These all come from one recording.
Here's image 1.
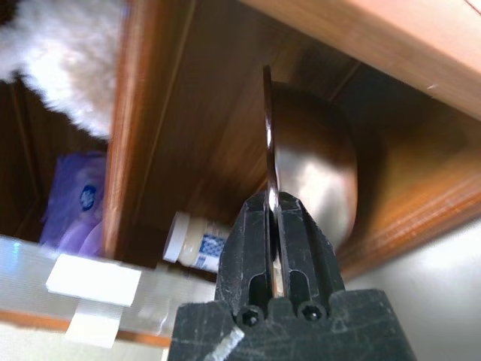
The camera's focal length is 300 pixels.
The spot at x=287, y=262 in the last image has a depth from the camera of 0.077 meters.
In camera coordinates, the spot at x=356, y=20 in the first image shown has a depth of 0.079 meters.
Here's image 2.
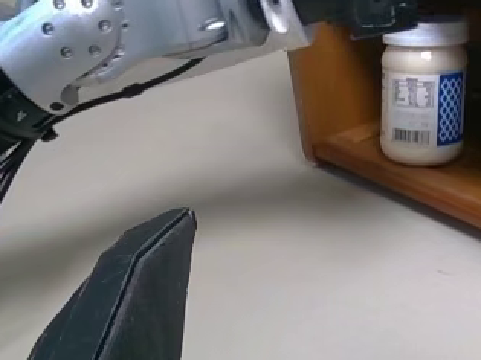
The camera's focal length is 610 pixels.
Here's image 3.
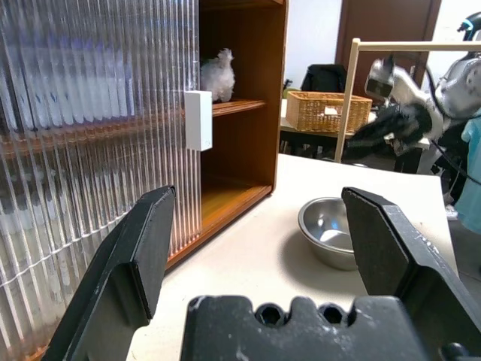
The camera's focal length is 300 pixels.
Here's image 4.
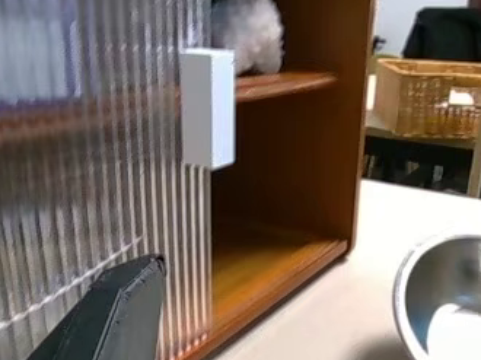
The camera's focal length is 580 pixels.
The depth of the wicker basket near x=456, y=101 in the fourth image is 1.067 meters.
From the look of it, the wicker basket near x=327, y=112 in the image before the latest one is 1.076 meters from the camera.
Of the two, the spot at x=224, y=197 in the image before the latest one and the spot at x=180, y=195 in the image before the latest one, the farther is the spot at x=224, y=197 in the image before the latest one.
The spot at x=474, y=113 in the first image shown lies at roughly 0.100 meters from the camera.
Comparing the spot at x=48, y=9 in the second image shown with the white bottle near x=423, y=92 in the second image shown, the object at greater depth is the white bottle near x=423, y=92 in the second image shown.
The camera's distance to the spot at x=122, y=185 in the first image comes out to 0.163 meters.
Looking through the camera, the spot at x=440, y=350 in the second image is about 0.254 meters away.
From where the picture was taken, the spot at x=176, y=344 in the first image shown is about 0.060 meters away.
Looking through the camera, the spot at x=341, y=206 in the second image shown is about 0.397 meters away.
